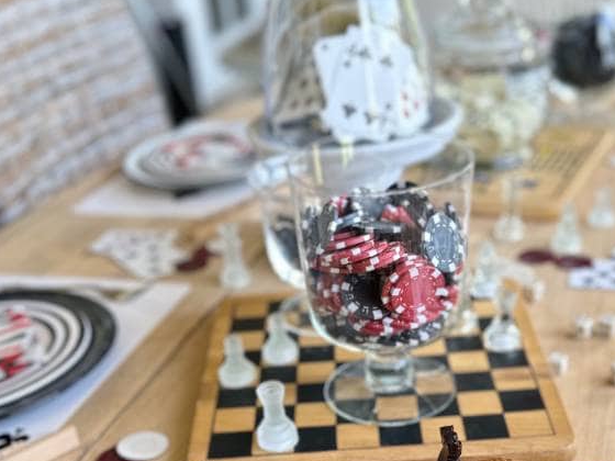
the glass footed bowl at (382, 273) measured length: 16cm
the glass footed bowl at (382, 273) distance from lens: 73cm
